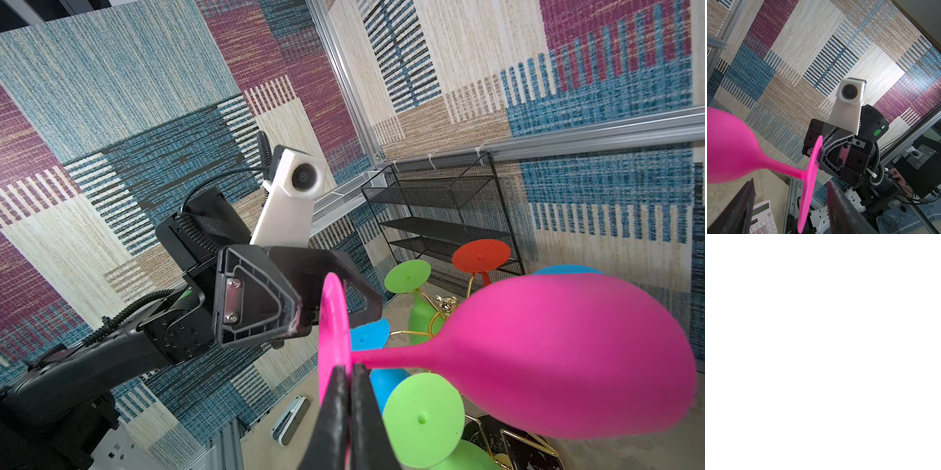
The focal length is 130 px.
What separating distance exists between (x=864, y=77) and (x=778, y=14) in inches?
19.11

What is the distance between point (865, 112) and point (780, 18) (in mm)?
564

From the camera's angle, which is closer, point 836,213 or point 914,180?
point 836,213

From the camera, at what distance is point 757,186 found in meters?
0.574

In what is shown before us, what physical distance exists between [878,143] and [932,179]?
0.225m

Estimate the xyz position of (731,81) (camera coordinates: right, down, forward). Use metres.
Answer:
(-0.497, -0.180, 0.603)

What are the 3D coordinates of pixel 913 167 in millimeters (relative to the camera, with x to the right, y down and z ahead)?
(428, 238, 805)

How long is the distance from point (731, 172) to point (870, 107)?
0.270 meters

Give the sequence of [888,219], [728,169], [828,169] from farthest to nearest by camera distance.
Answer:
1. [888,219]
2. [828,169]
3. [728,169]

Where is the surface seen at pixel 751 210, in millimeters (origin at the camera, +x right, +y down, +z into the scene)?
(-46, 56, 75)

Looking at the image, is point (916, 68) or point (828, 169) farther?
point (916, 68)

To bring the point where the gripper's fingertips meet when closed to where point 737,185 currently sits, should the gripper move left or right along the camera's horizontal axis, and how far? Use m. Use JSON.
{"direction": "left", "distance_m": 0.344}

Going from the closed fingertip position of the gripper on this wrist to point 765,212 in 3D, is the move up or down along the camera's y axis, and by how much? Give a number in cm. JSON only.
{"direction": "down", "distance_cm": 31.3}

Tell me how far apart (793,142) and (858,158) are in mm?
580

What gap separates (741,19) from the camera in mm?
534

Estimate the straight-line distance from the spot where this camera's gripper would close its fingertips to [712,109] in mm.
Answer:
122

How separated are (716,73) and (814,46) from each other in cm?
53.6

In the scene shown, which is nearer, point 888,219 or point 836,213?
point 836,213

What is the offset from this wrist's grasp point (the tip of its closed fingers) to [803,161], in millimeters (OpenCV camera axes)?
(-106, 205, 697)

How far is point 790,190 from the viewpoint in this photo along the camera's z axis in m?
0.735

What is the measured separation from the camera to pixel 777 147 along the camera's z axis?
745mm

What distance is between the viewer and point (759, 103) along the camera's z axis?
2.158 ft

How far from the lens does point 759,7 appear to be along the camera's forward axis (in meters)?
0.535

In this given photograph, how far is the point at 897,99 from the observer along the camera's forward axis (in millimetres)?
746

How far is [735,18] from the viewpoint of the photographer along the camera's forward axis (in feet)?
1.699

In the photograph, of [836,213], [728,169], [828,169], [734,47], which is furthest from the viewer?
[734,47]

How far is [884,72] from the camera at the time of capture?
0.694 metres
